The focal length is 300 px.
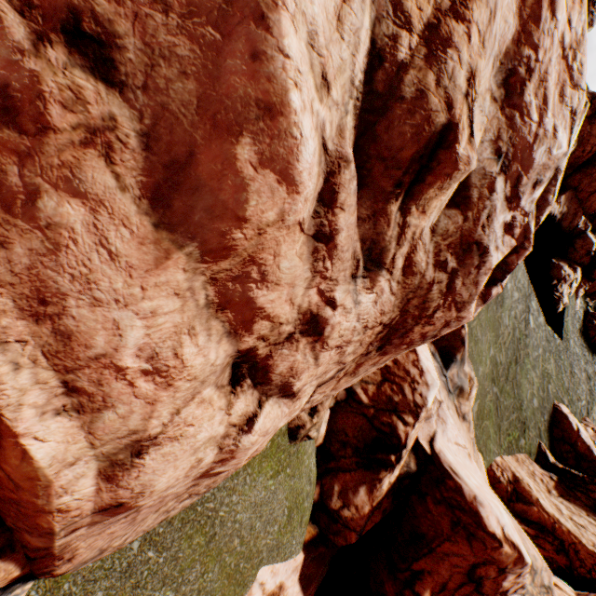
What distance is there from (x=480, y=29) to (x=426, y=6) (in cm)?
55

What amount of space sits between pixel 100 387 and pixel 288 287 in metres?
1.36

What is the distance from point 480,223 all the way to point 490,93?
1170 millimetres

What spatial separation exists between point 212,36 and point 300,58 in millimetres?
455

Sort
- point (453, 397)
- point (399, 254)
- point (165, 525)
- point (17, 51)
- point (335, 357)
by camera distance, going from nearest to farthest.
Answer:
point (17, 51)
point (399, 254)
point (335, 357)
point (165, 525)
point (453, 397)

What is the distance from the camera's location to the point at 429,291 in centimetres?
311

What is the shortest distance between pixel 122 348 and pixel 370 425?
6945 mm

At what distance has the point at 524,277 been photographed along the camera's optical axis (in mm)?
31703

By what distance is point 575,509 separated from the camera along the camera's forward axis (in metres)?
22.7

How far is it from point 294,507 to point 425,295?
536 cm

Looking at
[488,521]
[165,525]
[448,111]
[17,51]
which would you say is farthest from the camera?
[488,521]

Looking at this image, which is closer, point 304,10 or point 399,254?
point 304,10

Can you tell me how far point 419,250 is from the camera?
2900 millimetres

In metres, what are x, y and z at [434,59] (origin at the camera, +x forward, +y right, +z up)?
(2.09, 0.96, 1.68)

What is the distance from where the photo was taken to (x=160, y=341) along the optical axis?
1898 millimetres

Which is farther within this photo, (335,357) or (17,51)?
(335,357)

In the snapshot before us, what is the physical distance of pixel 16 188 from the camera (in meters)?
1.43

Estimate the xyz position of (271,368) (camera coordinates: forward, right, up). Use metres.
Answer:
(2.65, -0.24, -0.62)

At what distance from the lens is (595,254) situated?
4203 centimetres

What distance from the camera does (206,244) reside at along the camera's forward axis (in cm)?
174

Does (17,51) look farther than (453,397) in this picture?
No

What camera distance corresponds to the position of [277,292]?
223 centimetres

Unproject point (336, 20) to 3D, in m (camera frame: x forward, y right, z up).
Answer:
(1.72, 0.22, 1.60)
